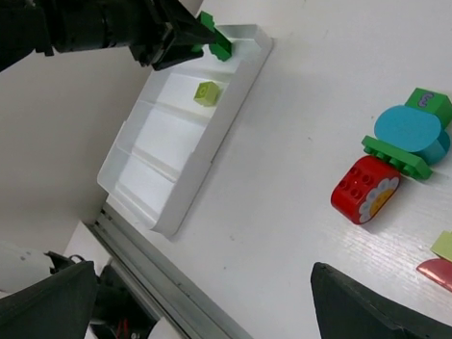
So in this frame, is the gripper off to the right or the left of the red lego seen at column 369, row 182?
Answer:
Left.
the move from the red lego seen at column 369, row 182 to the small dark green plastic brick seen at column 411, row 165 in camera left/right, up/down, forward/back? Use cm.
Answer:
Right 3.2 cm, up 1.4 cm and back 1.3 cm.
